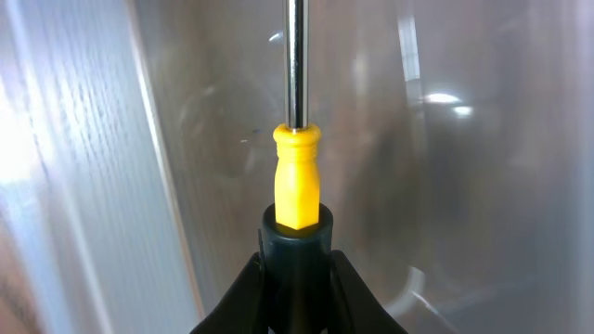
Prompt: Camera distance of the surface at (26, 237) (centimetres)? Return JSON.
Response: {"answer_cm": 16.8}

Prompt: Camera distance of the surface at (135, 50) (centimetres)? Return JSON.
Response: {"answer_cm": 16.5}

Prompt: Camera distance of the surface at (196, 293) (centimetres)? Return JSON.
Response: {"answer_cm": 18.9}

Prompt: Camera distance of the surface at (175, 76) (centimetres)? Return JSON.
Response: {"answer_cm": 17.1}

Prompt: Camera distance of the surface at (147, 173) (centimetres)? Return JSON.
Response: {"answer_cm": 17.5}

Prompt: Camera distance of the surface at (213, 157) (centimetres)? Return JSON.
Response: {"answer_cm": 18.0}

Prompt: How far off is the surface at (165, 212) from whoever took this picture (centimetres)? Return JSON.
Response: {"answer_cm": 18.0}

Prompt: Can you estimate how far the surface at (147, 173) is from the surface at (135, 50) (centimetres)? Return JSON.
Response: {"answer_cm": 6.9}

